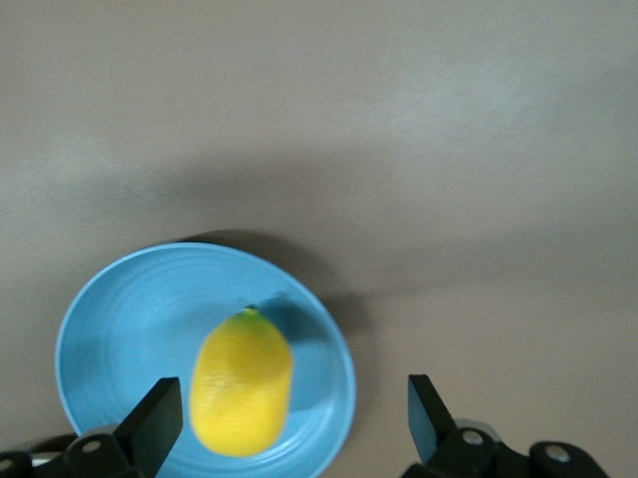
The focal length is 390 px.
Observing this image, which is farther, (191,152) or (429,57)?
(191,152)

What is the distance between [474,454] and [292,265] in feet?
0.569

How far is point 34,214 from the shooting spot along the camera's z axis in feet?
0.852

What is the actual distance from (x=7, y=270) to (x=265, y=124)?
212 millimetres

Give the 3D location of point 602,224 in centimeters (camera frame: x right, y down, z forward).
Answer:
(17.5, -1.0, 23.7)

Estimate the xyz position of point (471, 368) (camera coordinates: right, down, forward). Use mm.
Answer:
(104, 89, 265)

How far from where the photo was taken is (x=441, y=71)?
224 mm

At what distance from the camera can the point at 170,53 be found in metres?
0.231

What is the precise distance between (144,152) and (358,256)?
0.153 meters

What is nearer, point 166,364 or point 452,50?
point 452,50

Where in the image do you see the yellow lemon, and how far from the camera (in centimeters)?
[242, 382], 21.1 centimeters

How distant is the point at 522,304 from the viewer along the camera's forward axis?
0.828 ft

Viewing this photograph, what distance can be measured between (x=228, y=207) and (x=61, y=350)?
0.145 meters

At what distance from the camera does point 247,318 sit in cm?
23.2

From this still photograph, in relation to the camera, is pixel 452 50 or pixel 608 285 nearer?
pixel 452 50

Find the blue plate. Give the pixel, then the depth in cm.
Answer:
(120, 318), 26.0 cm

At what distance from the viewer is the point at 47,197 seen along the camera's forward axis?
256 mm

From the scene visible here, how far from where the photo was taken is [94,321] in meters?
0.255

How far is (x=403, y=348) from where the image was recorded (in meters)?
0.265
